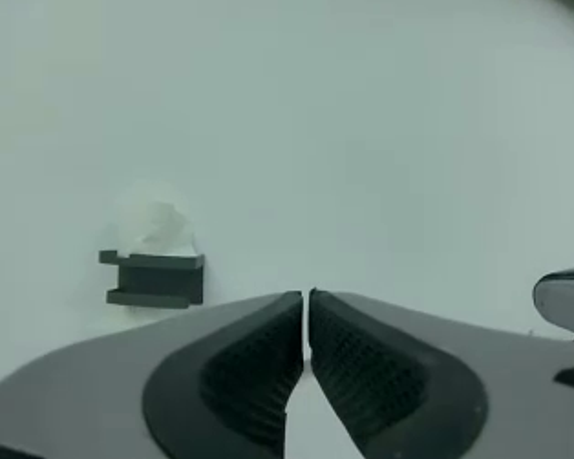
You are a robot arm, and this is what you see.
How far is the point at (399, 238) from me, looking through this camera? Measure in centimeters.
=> 60
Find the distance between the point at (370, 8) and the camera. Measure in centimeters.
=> 64
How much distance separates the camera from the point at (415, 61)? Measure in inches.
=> 25
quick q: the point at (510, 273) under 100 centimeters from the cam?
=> yes
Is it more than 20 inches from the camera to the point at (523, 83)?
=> yes
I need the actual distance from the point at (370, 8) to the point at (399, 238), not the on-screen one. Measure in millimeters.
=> 690
